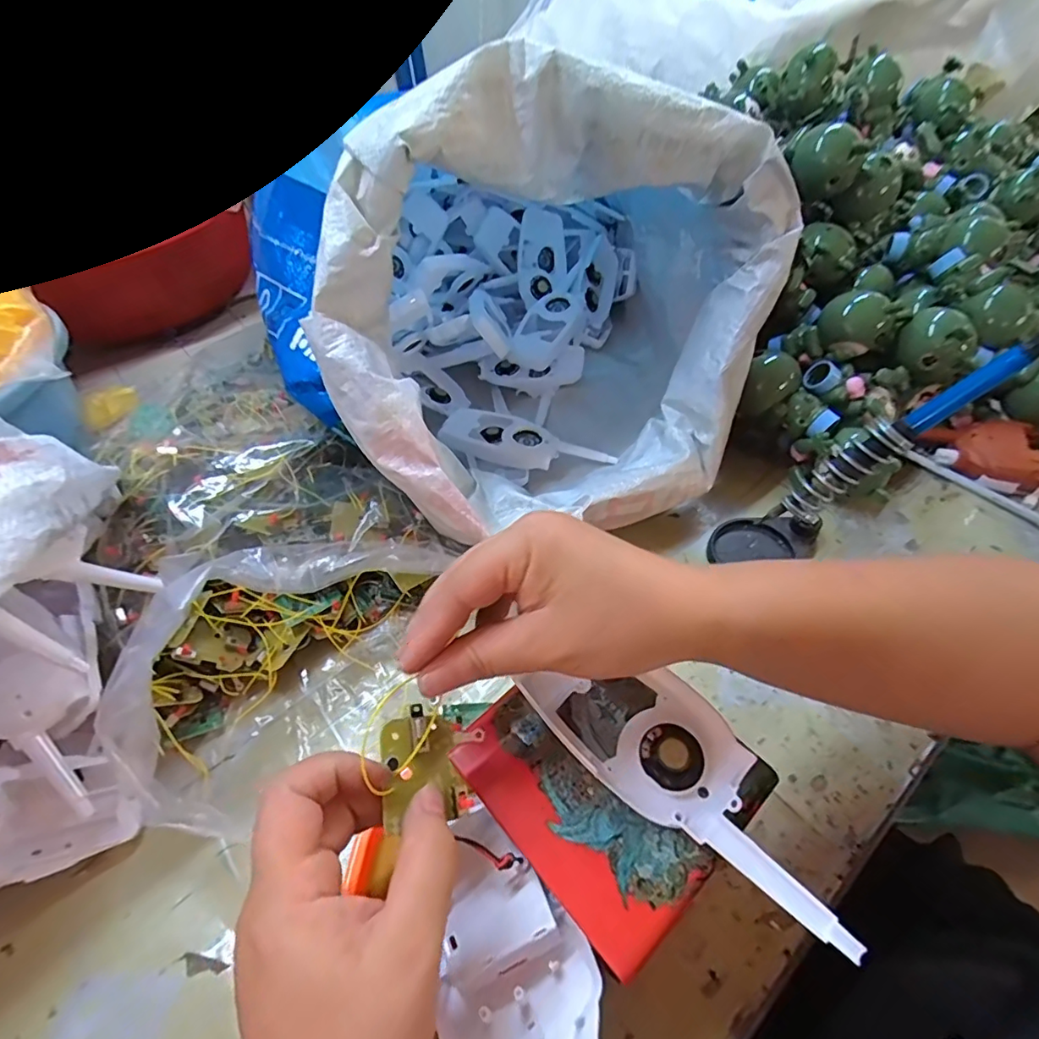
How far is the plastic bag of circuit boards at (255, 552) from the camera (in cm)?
40.8
